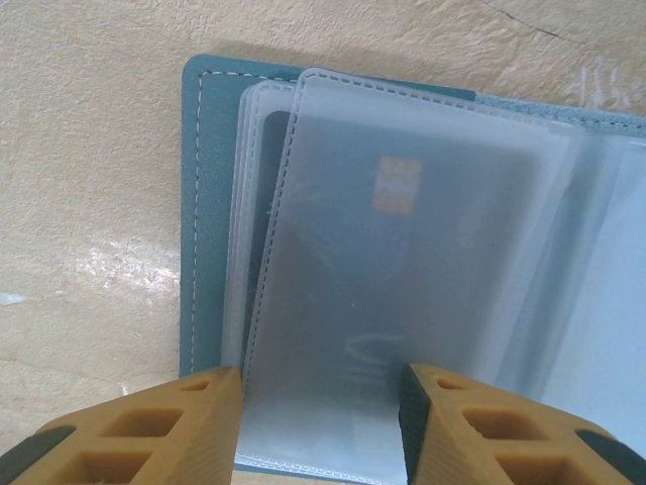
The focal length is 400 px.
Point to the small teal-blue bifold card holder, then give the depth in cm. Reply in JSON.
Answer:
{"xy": [207, 202], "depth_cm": 8.9}

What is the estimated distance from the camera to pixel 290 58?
8.4 centimetres

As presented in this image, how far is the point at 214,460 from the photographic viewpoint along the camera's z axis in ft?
0.24

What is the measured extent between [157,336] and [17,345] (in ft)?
0.12

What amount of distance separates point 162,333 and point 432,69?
0.295ft

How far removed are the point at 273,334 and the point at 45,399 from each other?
0.07m

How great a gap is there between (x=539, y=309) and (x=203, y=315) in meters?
0.08

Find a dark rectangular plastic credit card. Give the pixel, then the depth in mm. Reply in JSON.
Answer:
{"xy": [404, 304], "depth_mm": 92}

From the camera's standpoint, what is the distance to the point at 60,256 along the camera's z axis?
96mm

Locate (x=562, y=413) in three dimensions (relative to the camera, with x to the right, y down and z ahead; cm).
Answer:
(4.2, 3.0, 6.9)

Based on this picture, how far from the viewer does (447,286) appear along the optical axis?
0.299 feet

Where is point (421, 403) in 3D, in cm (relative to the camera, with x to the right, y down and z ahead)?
(2.0, 3.2, 7.8)

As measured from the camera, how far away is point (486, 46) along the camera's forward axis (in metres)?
0.08

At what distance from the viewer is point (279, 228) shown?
0.09m

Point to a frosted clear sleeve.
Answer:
(424, 106)

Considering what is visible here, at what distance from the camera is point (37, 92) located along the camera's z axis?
0.283 ft

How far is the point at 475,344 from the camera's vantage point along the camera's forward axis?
0.313ft
